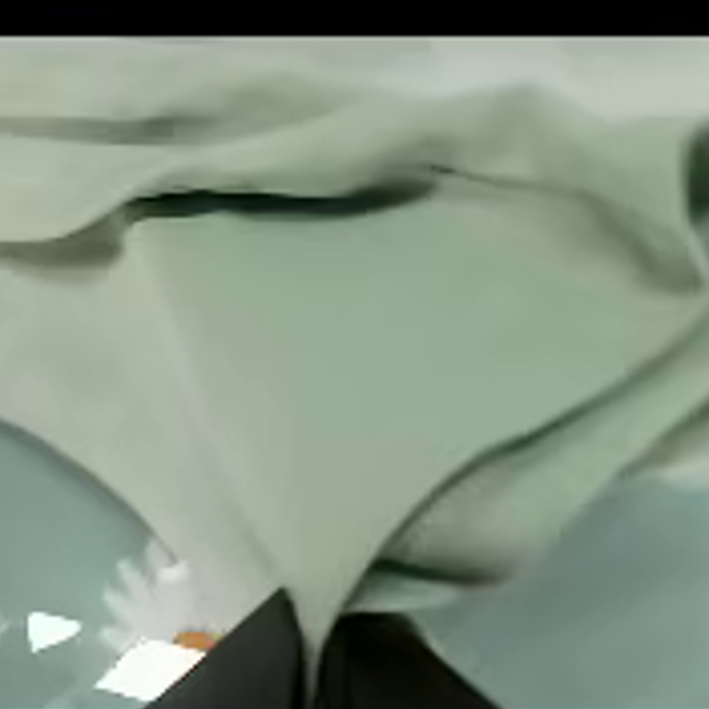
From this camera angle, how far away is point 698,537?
0.957 feet

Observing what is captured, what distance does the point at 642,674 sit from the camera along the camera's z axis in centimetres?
29.8

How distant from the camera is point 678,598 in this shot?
0.294 metres

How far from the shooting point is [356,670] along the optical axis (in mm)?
143

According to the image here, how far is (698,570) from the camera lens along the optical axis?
0.292 m

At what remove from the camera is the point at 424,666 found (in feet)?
0.478

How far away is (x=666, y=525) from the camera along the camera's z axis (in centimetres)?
29.5

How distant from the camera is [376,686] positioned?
5.39 inches
